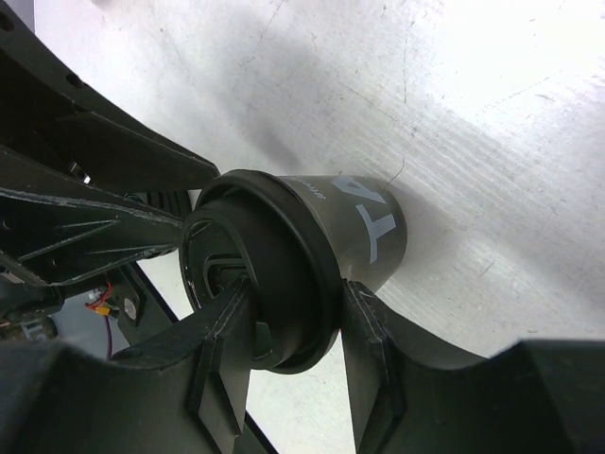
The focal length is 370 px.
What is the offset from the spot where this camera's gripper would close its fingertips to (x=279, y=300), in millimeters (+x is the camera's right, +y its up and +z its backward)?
(-4, -7, 22)

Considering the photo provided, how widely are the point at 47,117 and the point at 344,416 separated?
0.889 ft

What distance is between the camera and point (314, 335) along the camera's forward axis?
0.140 meters

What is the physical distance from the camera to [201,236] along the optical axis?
0.510 ft

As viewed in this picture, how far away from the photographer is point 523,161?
0.166m

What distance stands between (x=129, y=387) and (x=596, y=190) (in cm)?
18.2

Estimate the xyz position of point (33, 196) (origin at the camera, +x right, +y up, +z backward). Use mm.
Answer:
(-101, 11, -140)

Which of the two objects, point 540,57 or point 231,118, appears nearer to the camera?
point 540,57

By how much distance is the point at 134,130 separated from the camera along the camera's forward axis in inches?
7.12

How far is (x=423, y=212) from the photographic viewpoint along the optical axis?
7.99 inches

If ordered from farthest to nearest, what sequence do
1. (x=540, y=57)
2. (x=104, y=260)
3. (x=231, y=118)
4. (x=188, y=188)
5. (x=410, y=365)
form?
(x=231, y=118)
(x=188, y=188)
(x=104, y=260)
(x=540, y=57)
(x=410, y=365)

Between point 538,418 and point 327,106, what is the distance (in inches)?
8.43

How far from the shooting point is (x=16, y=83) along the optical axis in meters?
0.163

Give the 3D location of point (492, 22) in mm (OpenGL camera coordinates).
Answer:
(84, 89, -161)

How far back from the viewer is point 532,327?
0.591 feet

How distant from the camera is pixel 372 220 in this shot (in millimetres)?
172

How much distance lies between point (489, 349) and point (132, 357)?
188mm

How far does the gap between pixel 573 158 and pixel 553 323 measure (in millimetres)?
77

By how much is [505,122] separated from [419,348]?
0.135 m

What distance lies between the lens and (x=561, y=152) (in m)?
0.157

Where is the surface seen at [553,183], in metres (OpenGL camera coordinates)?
(0.111, 0.019, -0.161)

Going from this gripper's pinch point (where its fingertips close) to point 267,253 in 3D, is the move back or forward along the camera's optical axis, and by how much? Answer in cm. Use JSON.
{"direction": "back", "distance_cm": 2.1}

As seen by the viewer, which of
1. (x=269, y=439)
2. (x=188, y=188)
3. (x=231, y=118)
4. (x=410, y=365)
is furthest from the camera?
(x=269, y=439)

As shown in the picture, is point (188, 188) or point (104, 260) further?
point (188, 188)

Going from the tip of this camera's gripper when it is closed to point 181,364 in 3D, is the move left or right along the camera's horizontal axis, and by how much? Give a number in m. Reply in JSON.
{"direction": "left", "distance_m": 0.017}

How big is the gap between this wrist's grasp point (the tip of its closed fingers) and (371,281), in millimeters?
43

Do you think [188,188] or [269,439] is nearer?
[188,188]
